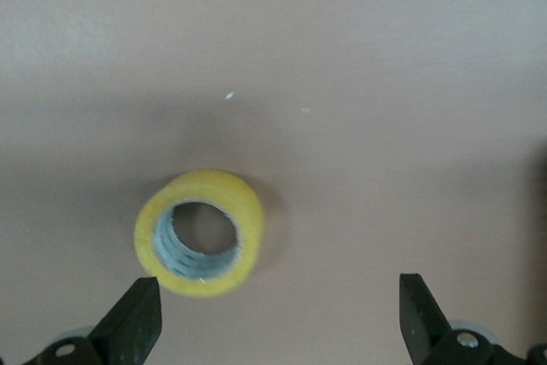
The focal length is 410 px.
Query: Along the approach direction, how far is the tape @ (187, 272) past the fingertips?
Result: 7.8 in.
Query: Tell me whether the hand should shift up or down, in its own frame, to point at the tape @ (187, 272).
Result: Down.
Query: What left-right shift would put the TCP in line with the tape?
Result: Left by 3.8 in.
